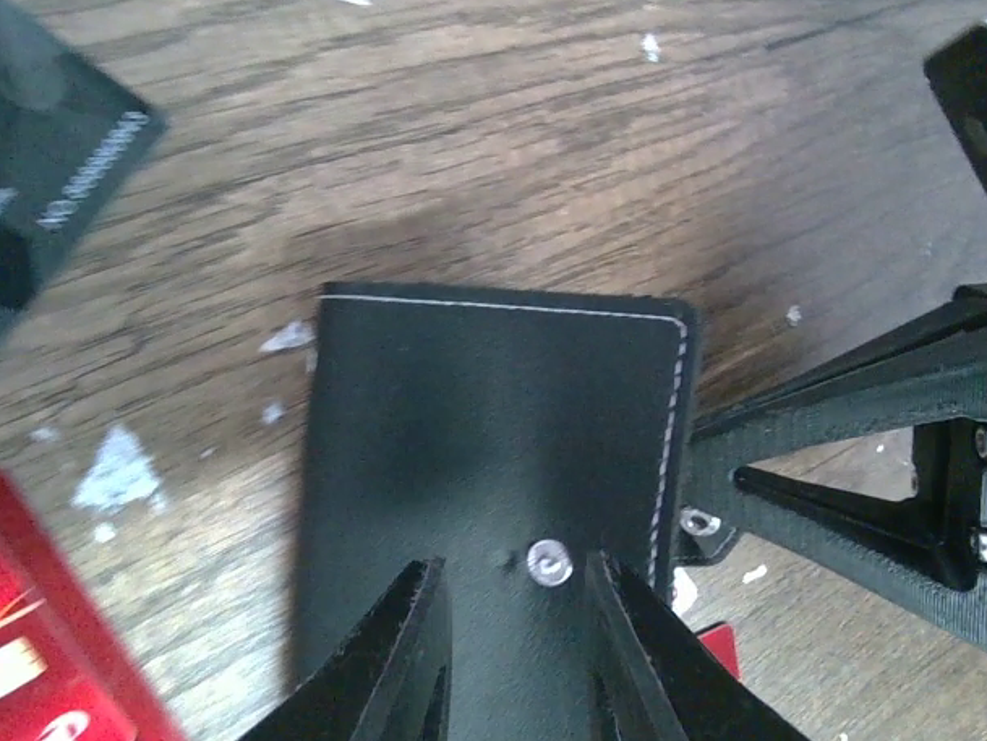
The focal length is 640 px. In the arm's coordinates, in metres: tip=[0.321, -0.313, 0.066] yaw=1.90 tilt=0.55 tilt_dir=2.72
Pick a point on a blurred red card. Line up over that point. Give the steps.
Blurred red card: at (47, 659)
Spot straight below the gripper: (470, 549)
Gap right in the image ≈ -0.074 m
Gap up in the image ≈ -0.022 m
Image right, in the arm's axes = (cos(yaw), sin(yaw)) = (cos(1.90), sin(1.90)) = (-0.323, 0.946)
Image up, in the arm's axes = (-sin(yaw), cos(yaw)) = (-0.946, -0.323)
Move = gap right * image right + gap up * image up = -0.074 * (-0.323, 0.946) + (-0.022) * (-0.946, -0.323) = (0.045, -0.063) m
Target = tip + move = (0.321, -0.313) + (0.045, -0.063) = (0.366, -0.376) m
Length of the move = sqrt(0.045^2 + (-0.063)^2) = 0.077 m
Lined up already (within 0.02 m)? 0.077 >= 0.02, so no
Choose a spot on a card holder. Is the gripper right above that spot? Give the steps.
Card holder: at (495, 409)
Spot straight below the gripper: (470, 549)
Gap right in the image ≈ 0.006 m
Gap up in the image ≈ 0.026 m
Image right, in the arm's axes = (cos(yaw), sin(yaw)) = (cos(1.90), sin(1.90)) = (-0.323, 0.946)
Image up, in the arm's axes = (-sin(yaw), cos(yaw)) = (-0.946, -0.323)
Move = gap right * image right + gap up * image up = 0.006 * (-0.323, 0.946) + 0.026 * (-0.946, -0.323) = (-0.027, -0.003) m
Target = tip + move = (0.321, -0.313) + (-0.027, -0.003) = (0.294, -0.316) m
Length of the move = sqrt((-0.027)^2 + (-0.003)^2) = 0.027 m
Lined up (within 0.02 m)? 0.027 >= 0.02, so no
